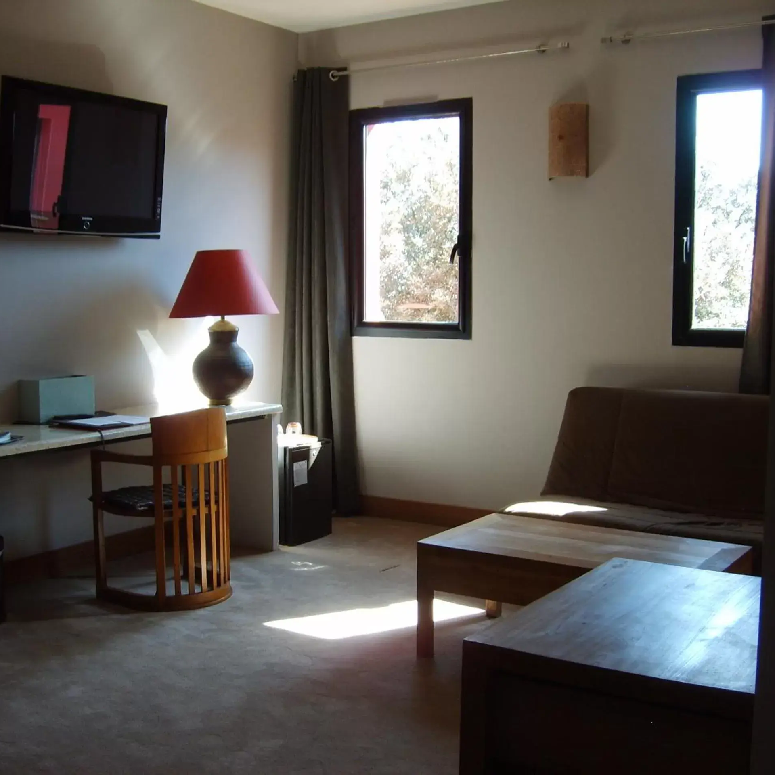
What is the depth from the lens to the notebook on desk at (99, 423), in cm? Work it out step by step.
Edges: (50, 426), (148, 418)
Actual size across the line of sight: about 37.5 cm
Size in the image = sqrt((148 - 50)^2 + (426 - 418)^2) = 98 px
Focal length: about 1050 px
Depth = focal length * actual size / size in the image = 1050 * 37.5 / 98 = 401.8 cm
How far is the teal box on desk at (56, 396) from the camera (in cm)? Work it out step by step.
Edges: (17, 402), (95, 396)
Actual size across the line of sight: about 30.7 cm
Size in the image = sqrt((95 - 17)^2 + (402 - 396)^2) = 78 px
Depth = focal length * actual size / size in the image = 1050 * 30.7 / 78 = 413.3 cm
